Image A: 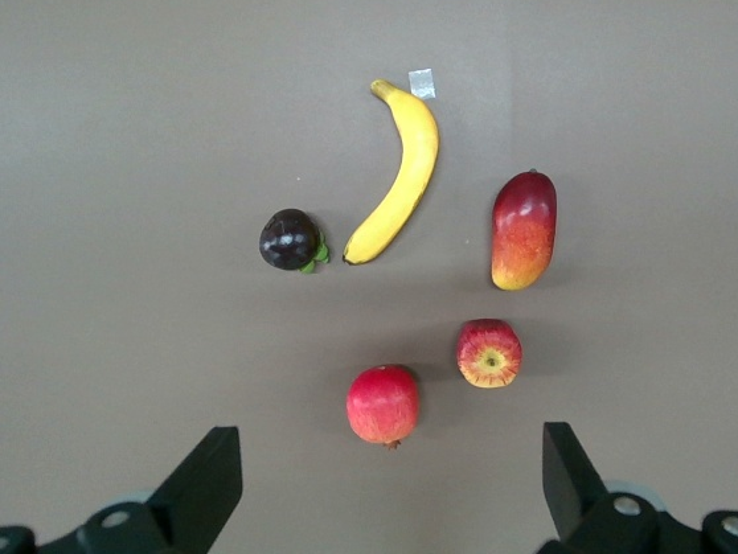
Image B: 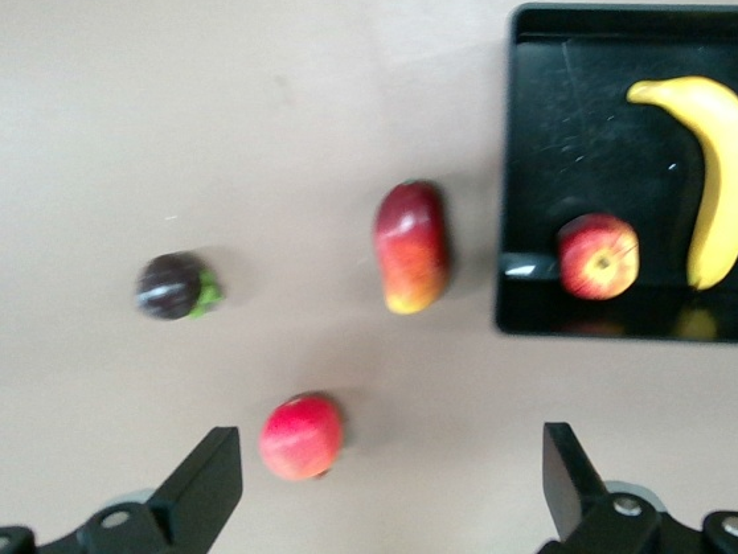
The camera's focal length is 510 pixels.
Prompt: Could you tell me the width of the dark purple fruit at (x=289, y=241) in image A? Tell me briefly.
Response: Probably around 61 mm.

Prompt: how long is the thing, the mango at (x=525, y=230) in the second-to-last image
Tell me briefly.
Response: My estimate is 114 mm.

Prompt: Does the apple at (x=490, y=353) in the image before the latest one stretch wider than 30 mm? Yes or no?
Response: Yes.

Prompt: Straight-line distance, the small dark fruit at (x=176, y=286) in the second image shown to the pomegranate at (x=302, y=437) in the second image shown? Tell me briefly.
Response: Around 186 mm.

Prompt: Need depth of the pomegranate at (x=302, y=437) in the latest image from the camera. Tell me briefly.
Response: Estimated at 494 mm.

